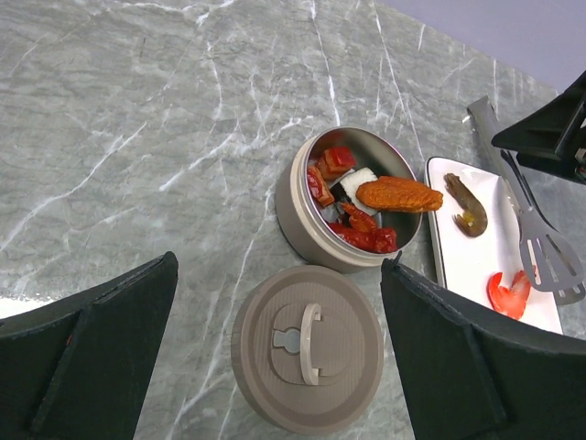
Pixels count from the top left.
> Within the frame, could more equal-width items be lined up side by side to the left of the white plate at (467, 260) than to its right?
yes
> To push the white plate at (467, 260) off the farther of the photo's left and right edges, which side of it do I poke, right or left?
right
